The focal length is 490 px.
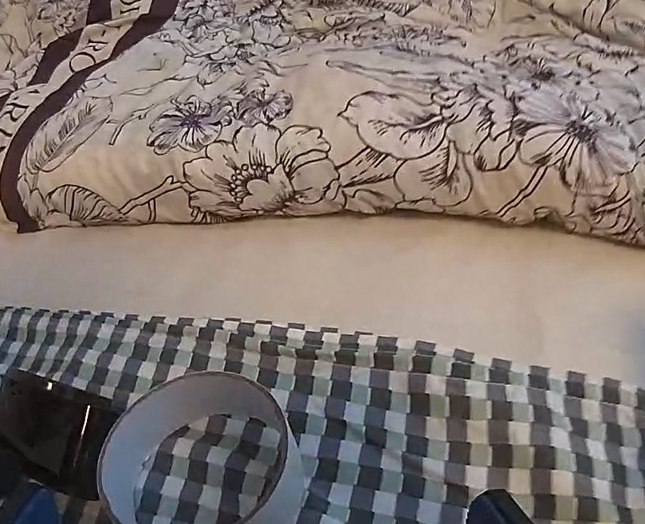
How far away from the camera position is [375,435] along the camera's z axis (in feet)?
0.670

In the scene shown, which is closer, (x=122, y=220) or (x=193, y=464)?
(x=193, y=464)

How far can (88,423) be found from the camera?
0.184 meters

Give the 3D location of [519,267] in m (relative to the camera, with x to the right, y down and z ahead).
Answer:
(0.123, 0.000, 0.290)

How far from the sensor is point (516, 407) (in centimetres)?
19.4

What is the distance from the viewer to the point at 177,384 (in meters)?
0.204

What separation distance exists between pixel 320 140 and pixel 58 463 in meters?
0.239

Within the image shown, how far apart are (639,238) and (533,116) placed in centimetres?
10.8

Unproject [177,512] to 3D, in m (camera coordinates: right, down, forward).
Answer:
(-0.060, 0.105, 0.182)

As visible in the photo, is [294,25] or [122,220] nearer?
[122,220]

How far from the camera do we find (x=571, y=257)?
0.295 m

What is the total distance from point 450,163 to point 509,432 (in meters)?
0.170

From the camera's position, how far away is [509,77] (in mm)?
322

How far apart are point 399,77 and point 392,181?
0.083 meters

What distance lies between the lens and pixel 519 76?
0.325 m

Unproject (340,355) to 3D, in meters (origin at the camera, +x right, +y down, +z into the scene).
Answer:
(0.009, 0.045, 0.235)

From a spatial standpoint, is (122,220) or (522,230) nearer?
(522,230)

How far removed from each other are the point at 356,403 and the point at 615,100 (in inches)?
11.33

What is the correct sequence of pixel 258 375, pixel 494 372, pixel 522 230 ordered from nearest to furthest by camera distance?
pixel 494 372 → pixel 258 375 → pixel 522 230

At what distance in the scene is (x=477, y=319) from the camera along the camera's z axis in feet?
0.854

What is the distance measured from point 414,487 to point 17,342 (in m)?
0.259

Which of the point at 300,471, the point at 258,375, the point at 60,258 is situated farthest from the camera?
the point at 60,258

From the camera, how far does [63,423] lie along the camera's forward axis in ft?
0.600
